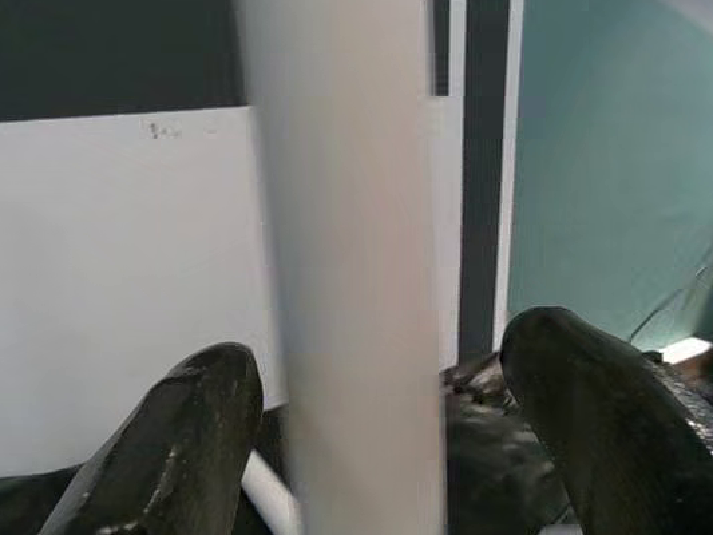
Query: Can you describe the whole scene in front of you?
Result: A pale, blurry upright post or column fills the middle of the view, between two dark, shiny gripper fingers. Behind it are a white panel with a dark area above it on the left, and a blue-green surface on the right. Some dark, crumpled, shiny material lies low down near the right finger.
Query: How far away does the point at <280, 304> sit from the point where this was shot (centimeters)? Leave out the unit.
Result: 9.6
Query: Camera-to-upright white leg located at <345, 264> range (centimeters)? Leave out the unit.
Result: 8.7
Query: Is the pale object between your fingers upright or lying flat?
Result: Upright
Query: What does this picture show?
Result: Two dark gripper fingers are on either side of a blurry, pale vertical post, with white, dark and blue-green surfaces behind it.
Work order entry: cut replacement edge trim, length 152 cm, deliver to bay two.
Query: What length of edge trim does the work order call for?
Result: The work order calls for 152 cm of edge trim.
